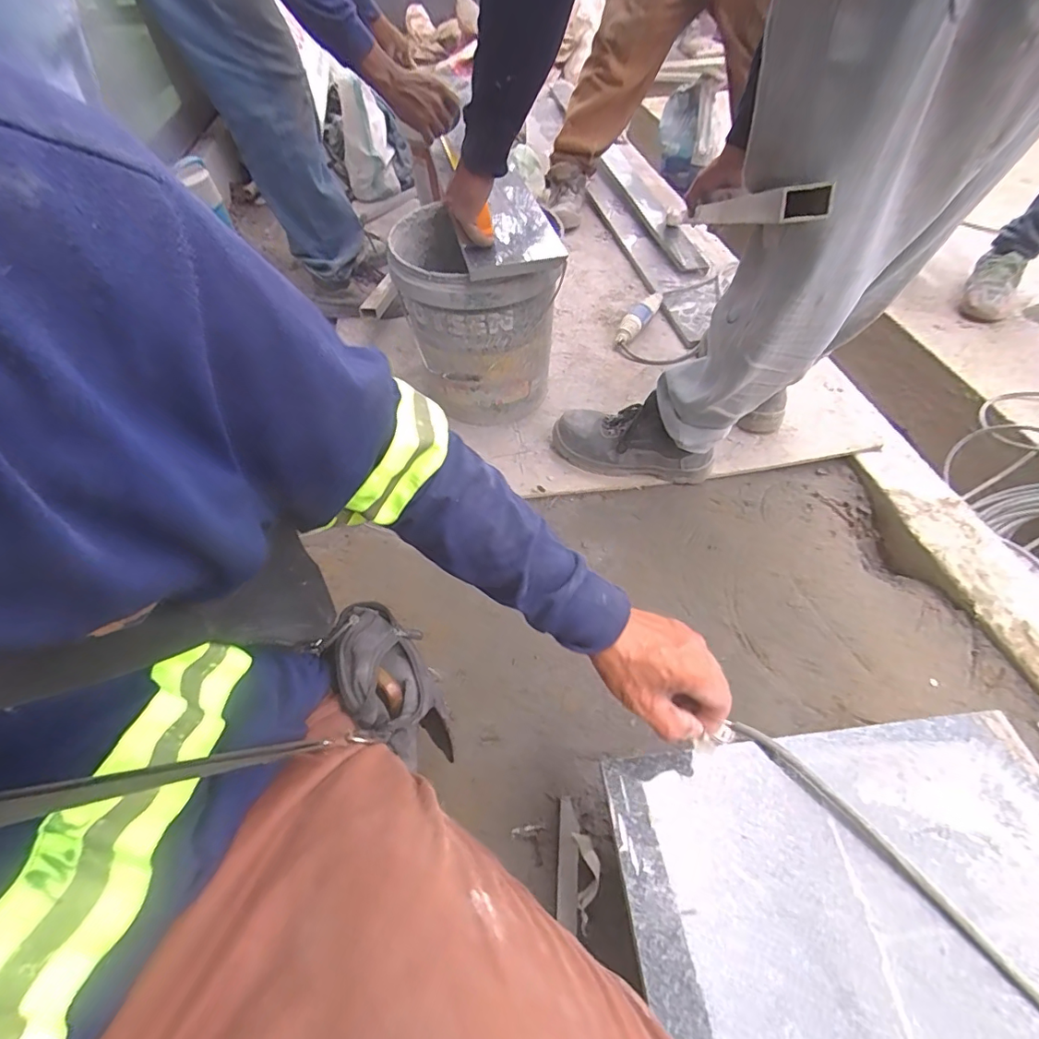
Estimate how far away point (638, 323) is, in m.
1.208
